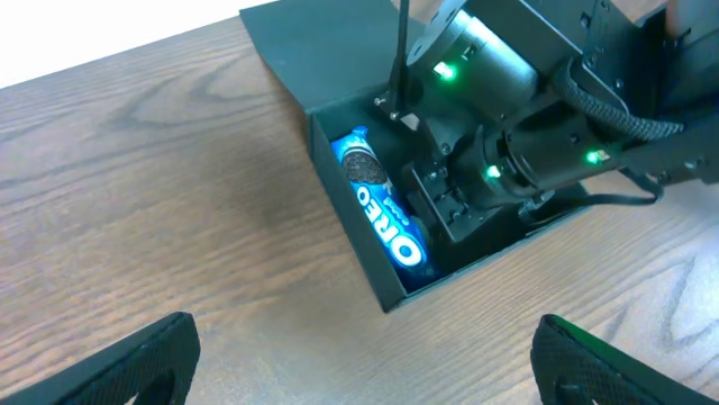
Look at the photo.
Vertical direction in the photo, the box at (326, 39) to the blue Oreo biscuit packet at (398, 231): down.
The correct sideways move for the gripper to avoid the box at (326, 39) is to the right.
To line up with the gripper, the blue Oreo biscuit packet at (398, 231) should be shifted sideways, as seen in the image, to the left.
